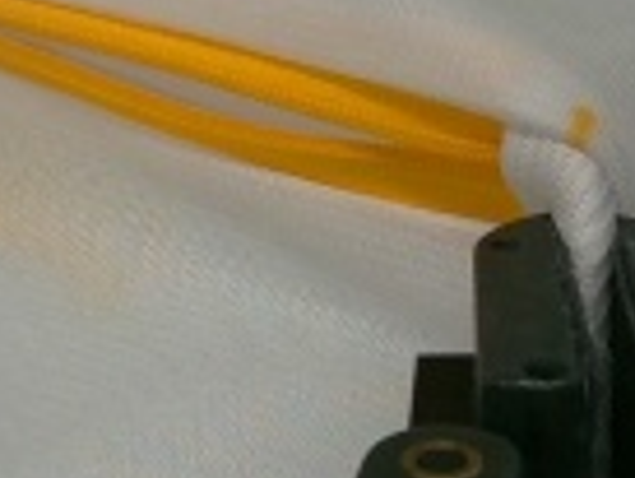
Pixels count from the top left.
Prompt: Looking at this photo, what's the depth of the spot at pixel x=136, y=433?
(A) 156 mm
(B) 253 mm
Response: A

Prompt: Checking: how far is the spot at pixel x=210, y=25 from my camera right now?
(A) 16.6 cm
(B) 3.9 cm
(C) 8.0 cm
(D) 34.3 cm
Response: A

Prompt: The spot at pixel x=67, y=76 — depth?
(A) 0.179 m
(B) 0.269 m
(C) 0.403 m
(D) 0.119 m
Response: A

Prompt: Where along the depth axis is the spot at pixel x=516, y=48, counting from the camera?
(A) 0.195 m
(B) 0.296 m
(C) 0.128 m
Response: C

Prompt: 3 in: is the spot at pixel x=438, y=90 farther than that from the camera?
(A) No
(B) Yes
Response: B

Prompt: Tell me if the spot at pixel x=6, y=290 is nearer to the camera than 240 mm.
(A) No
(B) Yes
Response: B

